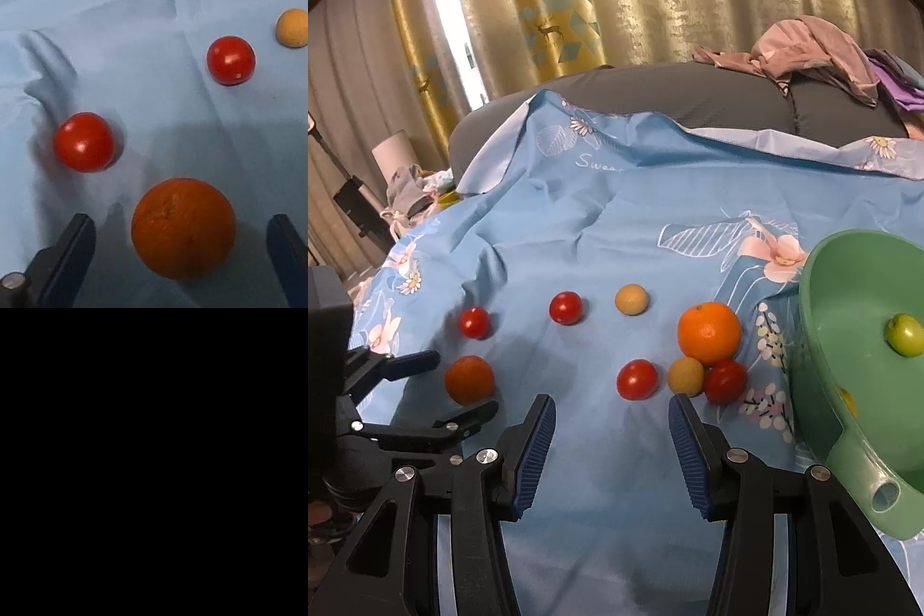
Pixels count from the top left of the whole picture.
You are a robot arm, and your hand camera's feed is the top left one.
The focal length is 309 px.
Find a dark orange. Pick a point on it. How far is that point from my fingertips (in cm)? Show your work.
Where the fingertips would meet: pixel (185, 221), depth ≈ 13.1 cm
Dark orange: pixel (183, 236), depth ≈ 10.5 cm
Forward = object depth − fingertip depth = 10.5 − 13.1 = -2.6 cm
Right of the fingertips ≈ -0.1 cm
Down from the fingertips ≈ -0.1 cm
Total distance = √(forward² + right² + down²) = √((-2.6)² + (-0.1)² + (-0.1)²) = 2.6 cm
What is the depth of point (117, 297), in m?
0.122
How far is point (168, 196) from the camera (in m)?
0.114
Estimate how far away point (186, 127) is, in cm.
16.8
